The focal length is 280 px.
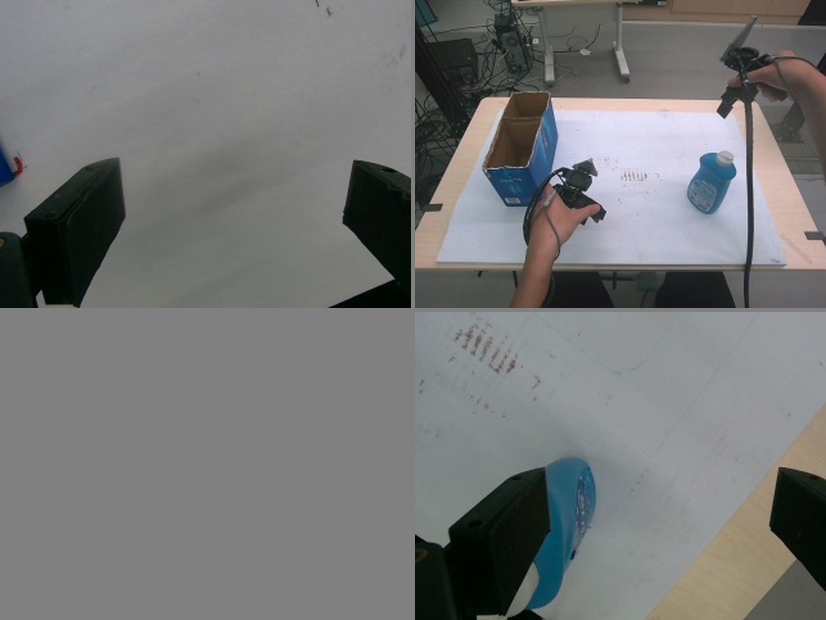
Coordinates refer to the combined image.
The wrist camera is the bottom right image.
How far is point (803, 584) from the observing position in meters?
1.06

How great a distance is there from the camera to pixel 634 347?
310mm

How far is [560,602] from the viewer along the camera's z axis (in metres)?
0.36

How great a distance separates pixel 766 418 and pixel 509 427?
0.30m

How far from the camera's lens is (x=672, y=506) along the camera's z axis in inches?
13.19

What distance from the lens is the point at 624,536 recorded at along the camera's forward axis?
1.127 feet

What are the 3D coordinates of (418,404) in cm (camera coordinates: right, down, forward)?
(-23.2, -7.0, 33.2)

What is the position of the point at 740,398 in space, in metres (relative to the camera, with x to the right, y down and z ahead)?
(0.138, -0.078, 0.313)

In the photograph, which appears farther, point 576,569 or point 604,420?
point 576,569

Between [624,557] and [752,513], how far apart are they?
17.4 cm

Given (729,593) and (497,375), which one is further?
(729,593)

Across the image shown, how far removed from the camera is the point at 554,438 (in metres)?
0.33

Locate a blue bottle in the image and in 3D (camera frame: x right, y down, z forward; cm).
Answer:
(576, 522), at (-3.6, 4.6, 23.2)

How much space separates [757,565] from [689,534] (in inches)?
4.37

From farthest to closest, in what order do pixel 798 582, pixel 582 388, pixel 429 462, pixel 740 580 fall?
pixel 798 582
pixel 740 580
pixel 429 462
pixel 582 388

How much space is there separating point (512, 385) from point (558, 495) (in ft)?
0.58

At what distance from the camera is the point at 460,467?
34.1 centimetres

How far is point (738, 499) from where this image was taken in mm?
330
